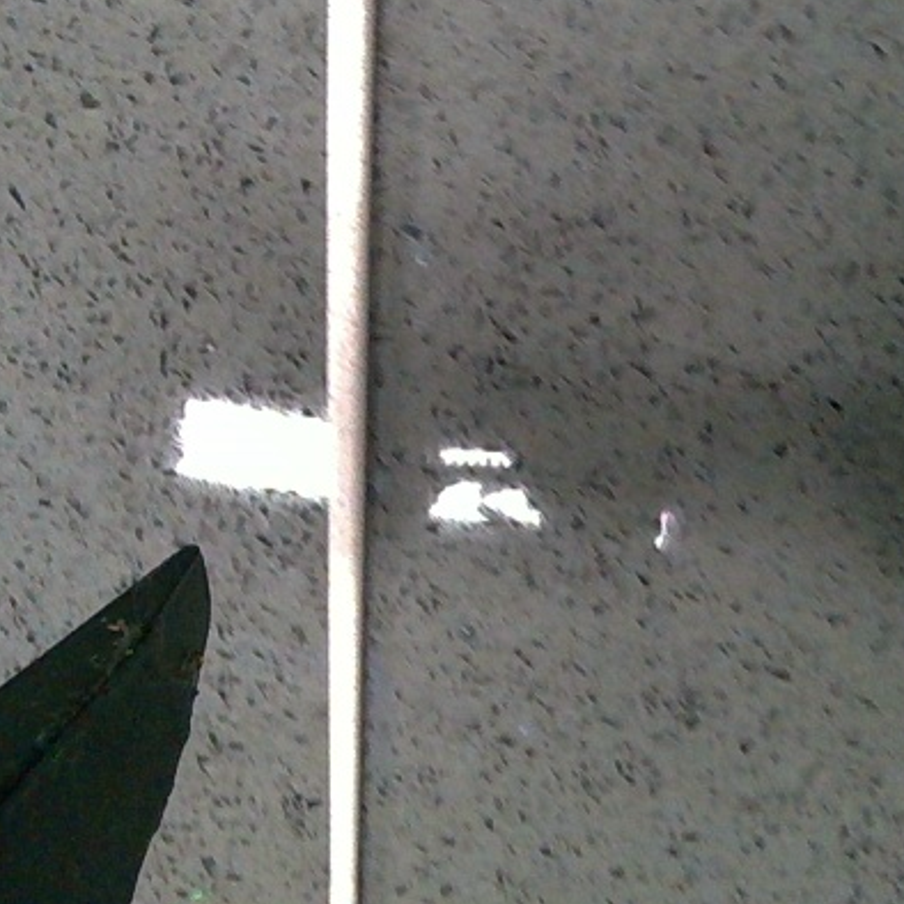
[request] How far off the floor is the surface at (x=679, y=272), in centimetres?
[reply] It's 0.0 cm up.
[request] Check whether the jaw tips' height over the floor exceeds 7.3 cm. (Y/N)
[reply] N
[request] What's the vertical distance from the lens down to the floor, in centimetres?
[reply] The camera is at 15.2 cm.
